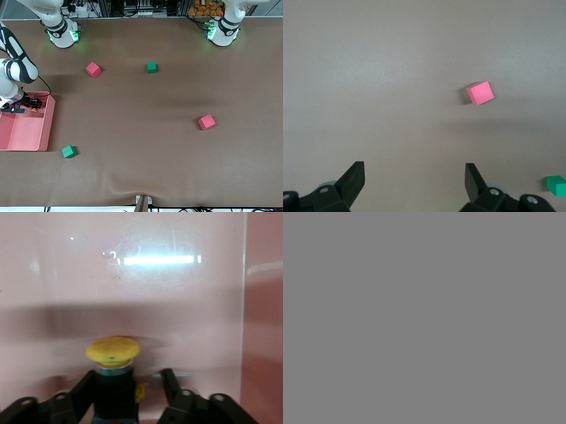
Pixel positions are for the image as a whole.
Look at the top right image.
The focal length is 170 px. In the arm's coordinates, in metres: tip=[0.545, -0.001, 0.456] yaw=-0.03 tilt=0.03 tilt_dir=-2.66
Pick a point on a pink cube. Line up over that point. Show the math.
Pink cube: at (480, 93)
Spot straight below the gripper: (426, 112)
Gap right in the picture: about 0.175 m
Gap up in the picture: about 0.065 m
Picture right, in the arm's axes = (cos(yaw), sin(yaw)) = (cos(-0.03), sin(-0.03)) = (1.000, -0.030)
Picture up, in the arm's axes = (-sin(yaw), cos(yaw)) = (0.030, 1.000)
Move = gap right * picture right + gap up * picture up = 0.175 * (1.000, -0.030) + 0.065 * (0.030, 1.000) = (0.177, 0.060) m
Target = tip + move = (0.545, -0.001) + (0.177, 0.060) = (0.722, 0.059) m
Length of the move = sqrt(0.177^2 + 0.060^2) = 0.187 m
Lined up before moving (within 0.02 m)? 0.187 >= 0.02, so no
